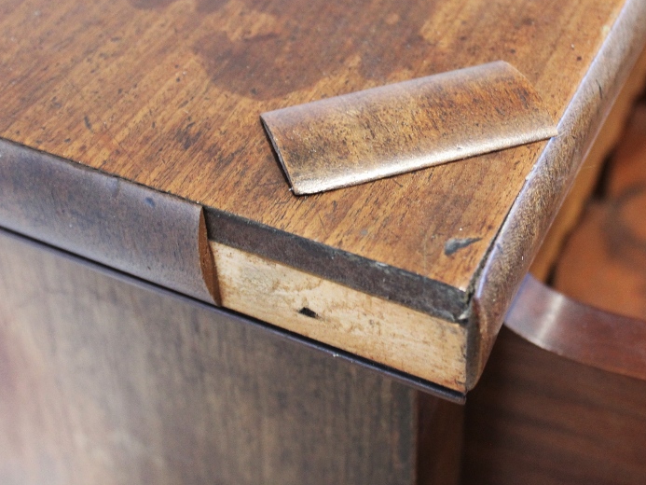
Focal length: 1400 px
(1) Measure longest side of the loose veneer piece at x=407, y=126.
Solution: 69 millimetres
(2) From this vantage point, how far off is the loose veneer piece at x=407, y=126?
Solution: 357 millimetres
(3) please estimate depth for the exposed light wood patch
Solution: 341 millimetres
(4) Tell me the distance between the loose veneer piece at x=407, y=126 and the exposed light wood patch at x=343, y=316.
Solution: 52 millimetres
